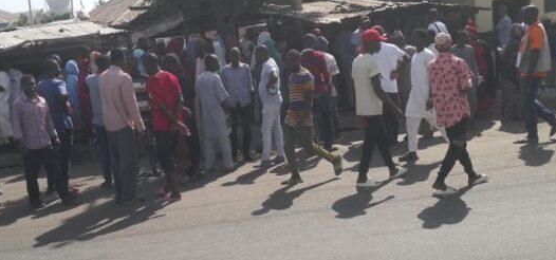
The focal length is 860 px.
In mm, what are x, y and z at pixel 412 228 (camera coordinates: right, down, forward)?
(1146, 841, 7384)

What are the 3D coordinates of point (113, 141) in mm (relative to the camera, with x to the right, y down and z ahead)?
(-1791, 121, 9341)

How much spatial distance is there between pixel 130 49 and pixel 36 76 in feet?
5.37

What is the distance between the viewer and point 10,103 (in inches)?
500

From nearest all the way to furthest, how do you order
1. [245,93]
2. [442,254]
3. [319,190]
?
1. [442,254]
2. [319,190]
3. [245,93]

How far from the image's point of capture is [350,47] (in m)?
14.7

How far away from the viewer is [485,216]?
762 centimetres

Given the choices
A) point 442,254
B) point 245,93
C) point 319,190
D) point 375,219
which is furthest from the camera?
point 245,93

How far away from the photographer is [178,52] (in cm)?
1369

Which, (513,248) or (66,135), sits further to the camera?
(66,135)

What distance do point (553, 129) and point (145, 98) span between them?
5462 millimetres

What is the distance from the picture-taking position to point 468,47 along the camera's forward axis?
12.2 m

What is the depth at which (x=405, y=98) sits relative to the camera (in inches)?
482

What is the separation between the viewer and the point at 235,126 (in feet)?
38.1

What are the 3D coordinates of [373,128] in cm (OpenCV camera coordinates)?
(103, -2, 931)

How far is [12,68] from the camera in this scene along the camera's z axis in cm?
1338

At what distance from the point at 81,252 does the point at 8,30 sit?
29.5ft

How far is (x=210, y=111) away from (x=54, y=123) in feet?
6.41

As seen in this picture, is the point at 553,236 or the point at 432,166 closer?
the point at 553,236

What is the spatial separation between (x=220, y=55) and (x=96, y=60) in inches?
190

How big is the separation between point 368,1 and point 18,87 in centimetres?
773

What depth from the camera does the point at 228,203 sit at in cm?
908

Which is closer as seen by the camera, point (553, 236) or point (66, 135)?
point (553, 236)
